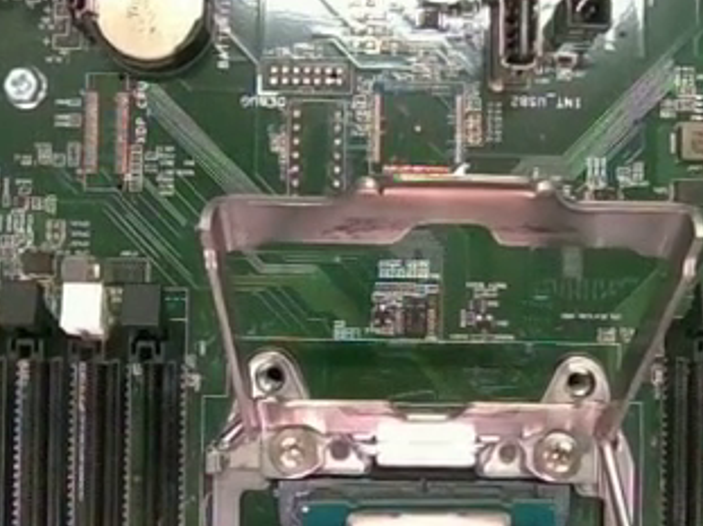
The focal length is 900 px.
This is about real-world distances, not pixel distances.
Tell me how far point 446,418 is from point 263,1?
84 millimetres

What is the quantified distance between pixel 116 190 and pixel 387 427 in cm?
6.6

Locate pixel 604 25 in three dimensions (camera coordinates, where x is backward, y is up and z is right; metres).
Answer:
(-0.153, 0.041, 0.044)

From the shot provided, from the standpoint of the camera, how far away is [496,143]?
164 millimetres

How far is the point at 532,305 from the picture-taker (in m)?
0.163

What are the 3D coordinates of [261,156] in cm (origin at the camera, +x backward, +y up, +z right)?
(-16.6, 2.0, -1.7)

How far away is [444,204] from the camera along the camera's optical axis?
166 mm

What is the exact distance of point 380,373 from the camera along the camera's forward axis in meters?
0.164

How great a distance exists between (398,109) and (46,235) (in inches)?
2.72

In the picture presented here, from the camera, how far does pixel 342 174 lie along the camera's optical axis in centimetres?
16.5

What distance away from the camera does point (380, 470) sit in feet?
0.522

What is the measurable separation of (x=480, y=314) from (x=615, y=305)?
0.98 inches

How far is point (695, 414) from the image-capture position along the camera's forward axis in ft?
0.524

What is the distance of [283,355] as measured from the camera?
16.4cm

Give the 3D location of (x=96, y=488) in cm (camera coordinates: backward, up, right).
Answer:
(-16.3, -4.1, -4.6)

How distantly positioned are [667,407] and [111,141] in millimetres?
113

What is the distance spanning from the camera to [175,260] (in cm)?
16.6

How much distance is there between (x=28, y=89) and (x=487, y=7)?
0.283 feet
